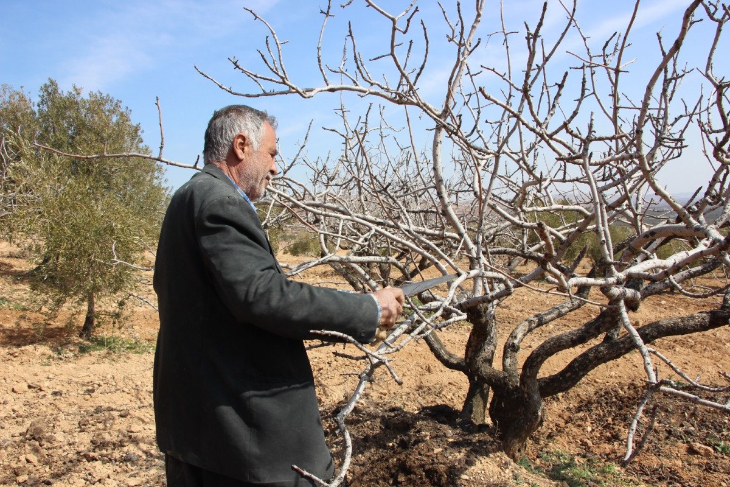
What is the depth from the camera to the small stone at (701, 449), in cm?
397.9
